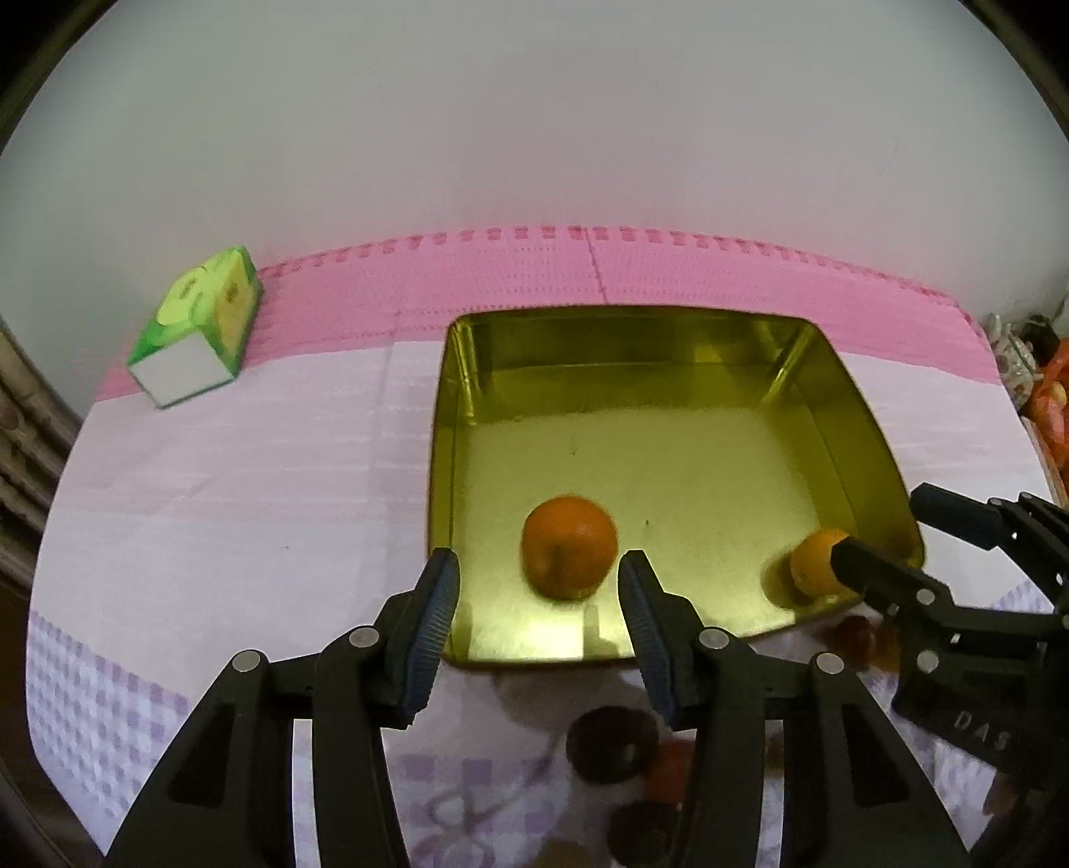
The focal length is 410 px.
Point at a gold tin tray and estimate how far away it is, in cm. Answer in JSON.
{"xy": [669, 348], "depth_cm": 24.0}
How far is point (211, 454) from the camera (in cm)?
22.1
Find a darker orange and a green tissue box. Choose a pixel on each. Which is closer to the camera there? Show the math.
Darker orange: pixel (570, 546), depth ~ 15.8 cm
Green tissue box: pixel (198, 328), depth ~ 21.2 cm
Comparison: 15.8 < 21.2
Answer: darker orange
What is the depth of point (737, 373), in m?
0.250
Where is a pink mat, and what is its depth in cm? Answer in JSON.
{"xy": [602, 274], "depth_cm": 30.9}
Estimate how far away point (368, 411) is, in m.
0.236
